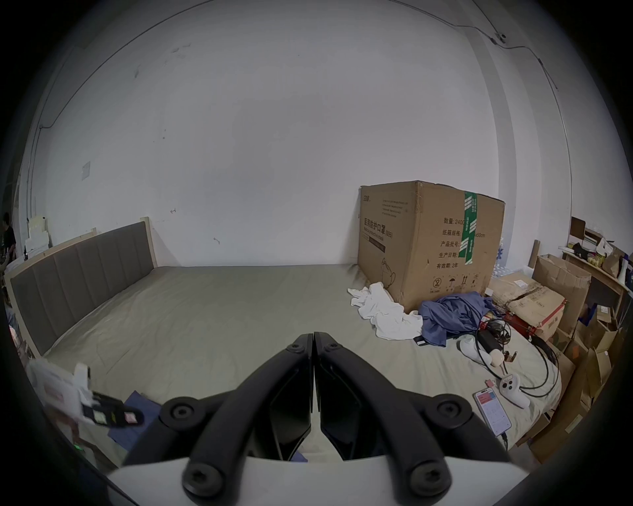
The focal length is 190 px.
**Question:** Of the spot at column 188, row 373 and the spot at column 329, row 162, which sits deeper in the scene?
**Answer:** the spot at column 329, row 162

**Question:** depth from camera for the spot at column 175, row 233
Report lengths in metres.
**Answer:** 1.08 metres

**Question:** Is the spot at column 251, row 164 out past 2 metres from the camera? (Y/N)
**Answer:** N

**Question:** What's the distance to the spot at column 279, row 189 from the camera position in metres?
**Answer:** 1.06 metres

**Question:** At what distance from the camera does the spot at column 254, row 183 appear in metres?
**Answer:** 1.04 metres

